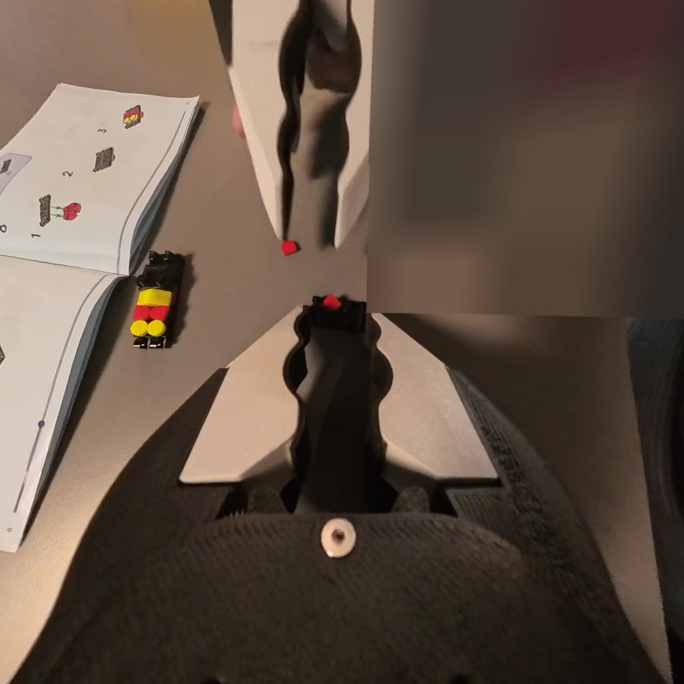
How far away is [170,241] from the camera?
168 mm

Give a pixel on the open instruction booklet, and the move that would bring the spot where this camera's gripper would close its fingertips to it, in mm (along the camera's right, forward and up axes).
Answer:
[85, 177], offset (-153, 18, 82)

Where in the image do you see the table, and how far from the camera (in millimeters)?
(229, 333), 152 millimeters

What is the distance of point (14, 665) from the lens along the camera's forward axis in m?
0.112

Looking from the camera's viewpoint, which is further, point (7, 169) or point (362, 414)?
point (7, 169)

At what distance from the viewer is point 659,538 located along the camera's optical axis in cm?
18.9

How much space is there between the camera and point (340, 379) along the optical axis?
0.146m

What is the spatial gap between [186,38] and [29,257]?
0.200 m

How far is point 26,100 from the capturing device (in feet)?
0.652

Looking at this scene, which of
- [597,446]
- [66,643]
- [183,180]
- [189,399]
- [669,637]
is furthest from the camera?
[669,637]

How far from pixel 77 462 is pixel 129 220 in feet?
0.416

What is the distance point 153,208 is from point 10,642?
0.208m

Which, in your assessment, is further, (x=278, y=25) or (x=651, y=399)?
(x=651, y=399)

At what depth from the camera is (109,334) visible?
151 mm

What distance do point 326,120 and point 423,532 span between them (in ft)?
0.773

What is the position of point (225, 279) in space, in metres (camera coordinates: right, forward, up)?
(-0.066, 0.161, 0.035)

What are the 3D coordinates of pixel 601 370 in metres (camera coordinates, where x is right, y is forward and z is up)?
(0.133, 0.147, -0.015)

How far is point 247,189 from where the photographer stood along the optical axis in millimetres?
179

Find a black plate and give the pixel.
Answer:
[338, 314]

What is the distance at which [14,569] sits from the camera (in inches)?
4.78
